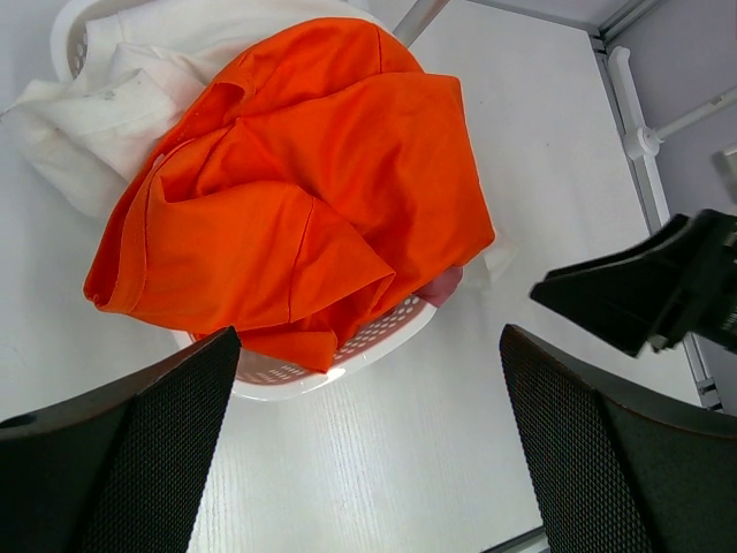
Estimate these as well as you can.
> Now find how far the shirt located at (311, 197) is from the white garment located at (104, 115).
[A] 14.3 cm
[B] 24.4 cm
A
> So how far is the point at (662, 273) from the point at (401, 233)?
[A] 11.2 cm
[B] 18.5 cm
B
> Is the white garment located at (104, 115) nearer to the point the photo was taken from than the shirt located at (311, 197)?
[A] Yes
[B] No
A
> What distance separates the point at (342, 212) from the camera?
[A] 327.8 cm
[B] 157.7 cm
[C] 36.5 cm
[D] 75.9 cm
C
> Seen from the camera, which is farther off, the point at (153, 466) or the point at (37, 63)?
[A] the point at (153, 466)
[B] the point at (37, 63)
B
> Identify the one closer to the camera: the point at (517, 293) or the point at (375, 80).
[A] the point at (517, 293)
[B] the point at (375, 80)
B
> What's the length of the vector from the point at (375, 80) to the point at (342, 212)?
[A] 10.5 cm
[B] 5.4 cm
A
